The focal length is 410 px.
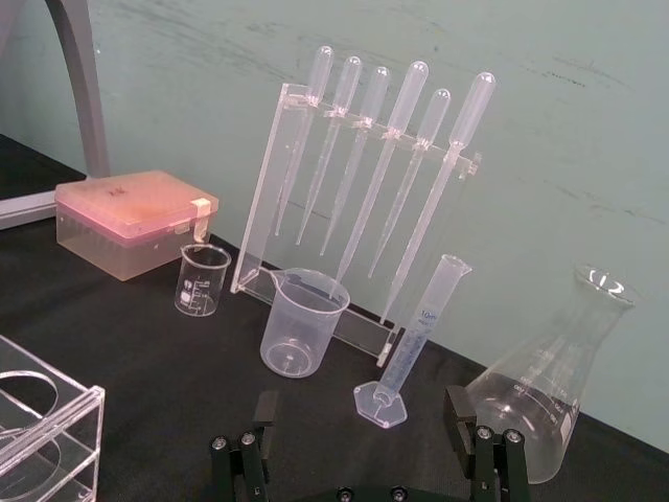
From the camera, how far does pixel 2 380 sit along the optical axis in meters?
0.236

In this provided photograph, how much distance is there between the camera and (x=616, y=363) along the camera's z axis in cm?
58.3

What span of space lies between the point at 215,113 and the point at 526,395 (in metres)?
0.630

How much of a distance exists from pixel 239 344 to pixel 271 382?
0.043 meters

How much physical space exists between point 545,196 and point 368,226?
0.248 metres

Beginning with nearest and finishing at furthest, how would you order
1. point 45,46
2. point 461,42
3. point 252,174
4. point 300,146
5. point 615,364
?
point 300,146 < point 461,42 < point 615,364 < point 252,174 < point 45,46

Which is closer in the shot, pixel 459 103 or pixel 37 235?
pixel 37 235

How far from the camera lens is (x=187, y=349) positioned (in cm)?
30.2

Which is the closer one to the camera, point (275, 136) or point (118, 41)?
point (275, 136)

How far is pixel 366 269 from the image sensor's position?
652 millimetres

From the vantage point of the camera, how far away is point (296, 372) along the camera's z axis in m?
0.309

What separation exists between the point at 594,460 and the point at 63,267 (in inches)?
18.35

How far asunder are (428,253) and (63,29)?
504 millimetres

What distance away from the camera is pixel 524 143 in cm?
54.1

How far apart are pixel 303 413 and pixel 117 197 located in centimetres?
24.0

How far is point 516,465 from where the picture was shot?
0.449ft

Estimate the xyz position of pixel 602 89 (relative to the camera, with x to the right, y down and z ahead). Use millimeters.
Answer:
(320, -204, 494)

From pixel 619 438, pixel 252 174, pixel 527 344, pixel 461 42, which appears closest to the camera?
pixel 527 344

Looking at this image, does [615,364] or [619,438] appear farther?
[615,364]

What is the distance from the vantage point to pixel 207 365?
29.5 cm

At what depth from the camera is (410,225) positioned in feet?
1.975

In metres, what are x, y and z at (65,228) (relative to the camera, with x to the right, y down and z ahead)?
(-0.231, -0.025, 0.345)

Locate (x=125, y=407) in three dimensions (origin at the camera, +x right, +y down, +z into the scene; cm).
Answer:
(-12.8, 9.0, 24.6)
